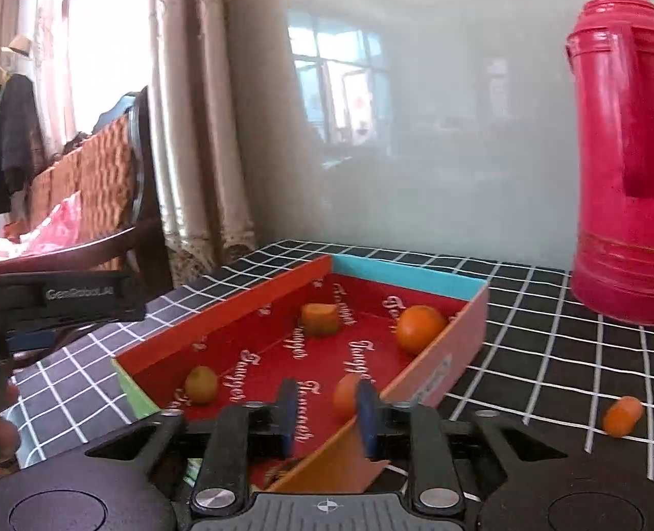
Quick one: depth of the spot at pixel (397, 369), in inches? 10.8 inches
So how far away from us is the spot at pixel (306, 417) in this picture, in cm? 23.6 centimeters
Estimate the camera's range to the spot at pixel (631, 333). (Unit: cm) 26.2 centimeters
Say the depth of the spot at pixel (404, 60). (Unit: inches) 19.4 inches
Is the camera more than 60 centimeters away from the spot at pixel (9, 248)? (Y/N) Y
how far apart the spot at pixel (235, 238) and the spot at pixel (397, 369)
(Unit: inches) 19.3 inches
